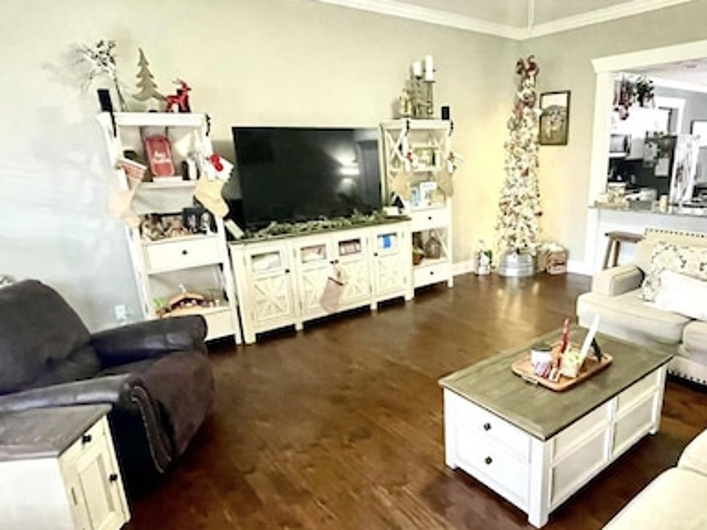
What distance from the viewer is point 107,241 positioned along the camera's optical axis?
12.8 feet

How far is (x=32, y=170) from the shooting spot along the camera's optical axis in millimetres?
3632

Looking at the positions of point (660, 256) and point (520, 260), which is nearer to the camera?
point (660, 256)

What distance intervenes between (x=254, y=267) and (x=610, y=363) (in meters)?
2.72

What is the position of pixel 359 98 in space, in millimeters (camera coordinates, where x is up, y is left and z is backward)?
(1528, -110, -4704)

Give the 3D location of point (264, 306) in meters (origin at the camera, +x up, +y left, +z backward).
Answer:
(-0.34, 0.65, -4.05)

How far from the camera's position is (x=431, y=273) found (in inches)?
196

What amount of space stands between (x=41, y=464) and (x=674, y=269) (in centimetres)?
327

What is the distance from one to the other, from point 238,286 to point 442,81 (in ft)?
9.77

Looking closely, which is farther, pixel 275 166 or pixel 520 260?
pixel 520 260

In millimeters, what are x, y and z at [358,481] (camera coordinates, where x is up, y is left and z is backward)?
(-980, -37, -2216)

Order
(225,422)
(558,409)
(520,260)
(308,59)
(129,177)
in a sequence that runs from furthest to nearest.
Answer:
(520,260)
(308,59)
(129,177)
(225,422)
(558,409)

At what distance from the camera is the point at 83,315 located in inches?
155

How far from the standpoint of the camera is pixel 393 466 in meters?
2.28

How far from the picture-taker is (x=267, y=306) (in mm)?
4065

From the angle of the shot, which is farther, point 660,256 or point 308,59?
point 308,59

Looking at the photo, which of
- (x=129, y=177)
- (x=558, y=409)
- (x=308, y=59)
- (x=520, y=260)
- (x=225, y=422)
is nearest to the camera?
(x=558, y=409)

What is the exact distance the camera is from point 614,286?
3.04 m

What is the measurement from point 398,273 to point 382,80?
72.0 inches

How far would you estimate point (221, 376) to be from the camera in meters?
3.45

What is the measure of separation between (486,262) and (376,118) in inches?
78.9

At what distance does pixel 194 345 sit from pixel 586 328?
7.13ft

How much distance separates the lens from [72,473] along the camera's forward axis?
72.6 inches
